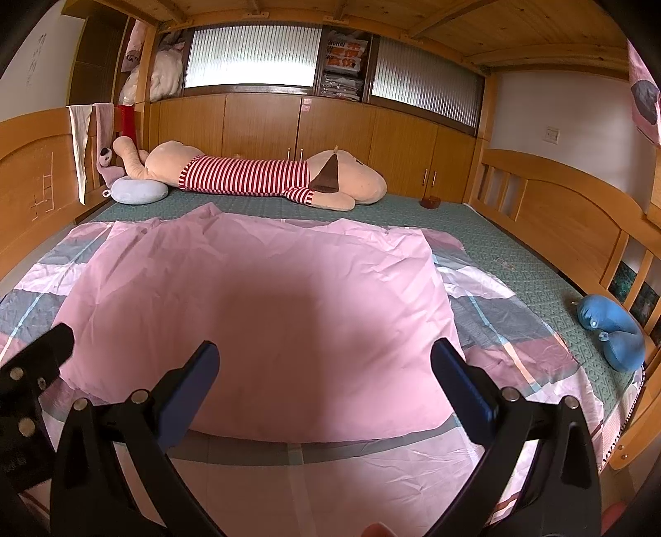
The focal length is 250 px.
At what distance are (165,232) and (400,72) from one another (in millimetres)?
1401

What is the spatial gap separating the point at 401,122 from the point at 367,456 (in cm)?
144.3

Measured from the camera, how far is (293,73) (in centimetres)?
104.8

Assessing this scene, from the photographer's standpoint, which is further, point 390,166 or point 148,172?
point 390,166

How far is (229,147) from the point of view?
1152 mm

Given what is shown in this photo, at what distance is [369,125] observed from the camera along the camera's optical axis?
117.5cm

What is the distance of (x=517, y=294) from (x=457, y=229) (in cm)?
50.5

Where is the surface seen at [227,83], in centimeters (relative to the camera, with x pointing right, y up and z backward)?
(-53.8, 100.6, -101.8)

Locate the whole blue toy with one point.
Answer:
(612, 333)

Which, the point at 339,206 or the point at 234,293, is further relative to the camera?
the point at 339,206

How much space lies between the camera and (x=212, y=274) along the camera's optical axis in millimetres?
250

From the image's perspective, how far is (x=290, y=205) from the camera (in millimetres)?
947

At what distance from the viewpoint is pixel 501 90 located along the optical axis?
2.984ft

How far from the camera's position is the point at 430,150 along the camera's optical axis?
1273 mm

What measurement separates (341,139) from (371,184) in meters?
0.430

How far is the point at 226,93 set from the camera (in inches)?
39.39

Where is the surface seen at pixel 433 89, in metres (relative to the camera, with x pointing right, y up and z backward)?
(0.605, 1.024, -1.080)

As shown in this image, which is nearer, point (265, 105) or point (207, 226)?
point (207, 226)
